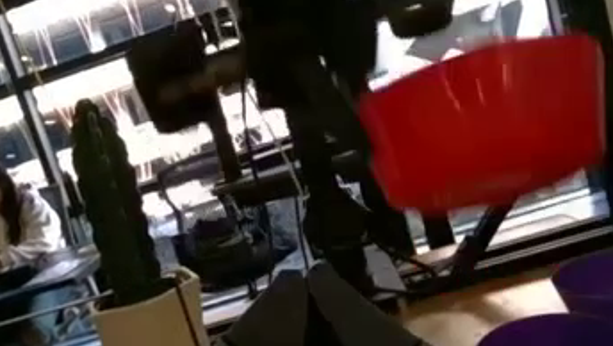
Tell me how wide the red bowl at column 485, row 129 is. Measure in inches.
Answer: about 2.7 in
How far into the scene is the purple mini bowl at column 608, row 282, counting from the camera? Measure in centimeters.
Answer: about 60.4 cm
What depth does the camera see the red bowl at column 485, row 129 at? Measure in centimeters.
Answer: about 24.3 cm
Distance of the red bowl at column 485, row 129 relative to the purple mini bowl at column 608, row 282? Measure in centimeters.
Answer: about 47.2 cm
